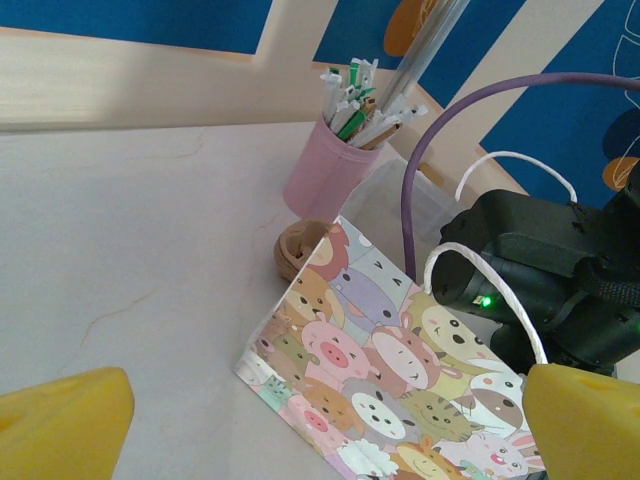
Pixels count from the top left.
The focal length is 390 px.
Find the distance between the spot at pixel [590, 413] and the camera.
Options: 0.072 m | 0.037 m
0.072 m
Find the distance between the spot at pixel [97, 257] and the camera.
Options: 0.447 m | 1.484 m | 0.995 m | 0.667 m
0.447 m
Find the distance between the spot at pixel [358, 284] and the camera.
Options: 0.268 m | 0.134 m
0.268 m
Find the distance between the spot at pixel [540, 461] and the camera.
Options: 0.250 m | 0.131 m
0.250 m
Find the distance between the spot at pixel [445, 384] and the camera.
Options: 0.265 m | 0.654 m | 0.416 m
0.265 m
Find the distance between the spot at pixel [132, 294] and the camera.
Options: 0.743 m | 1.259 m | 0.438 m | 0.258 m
0.438 m
